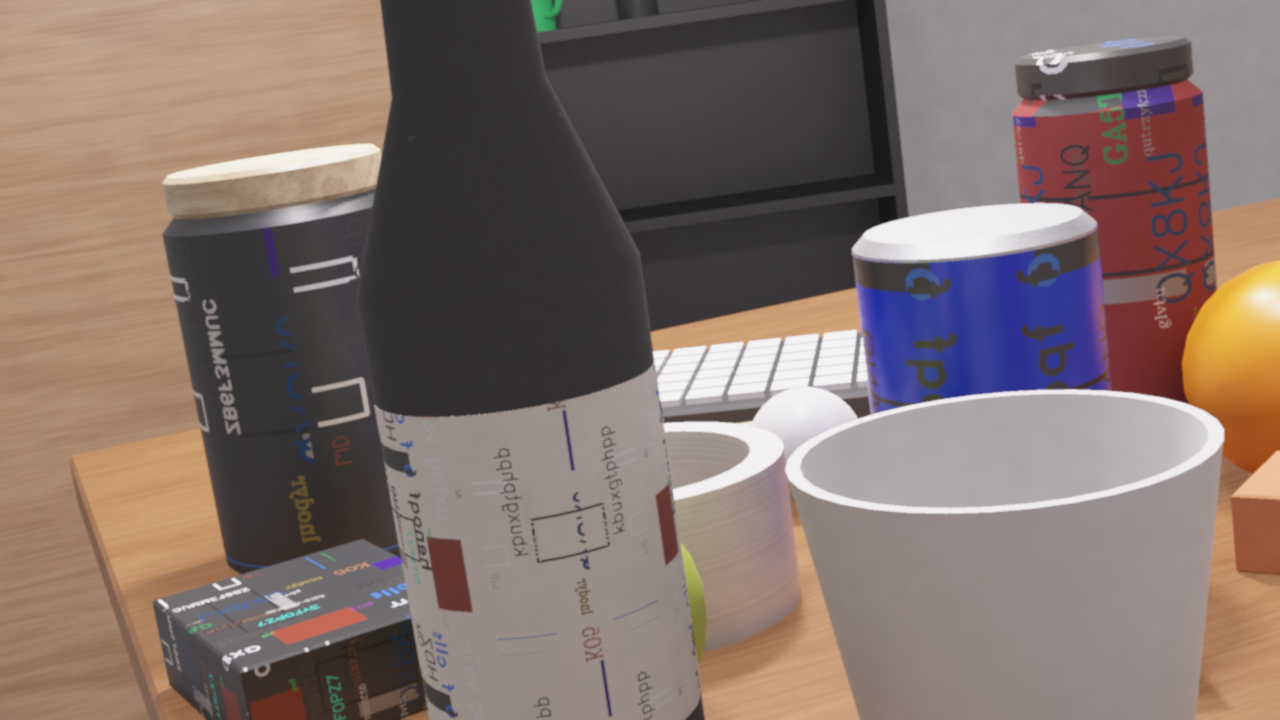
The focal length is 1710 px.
Which has more distance from the camera: the jar at (x=281, y=349) or the box at (x=297, y=640)?

The jar.

Distance of point (x=1146, y=617) from the lens?

335 millimeters.

Depth reading at point (x=926, y=480)?

408 millimeters.

How far back from the lens is point (x=908, y=434)?

406 millimeters.

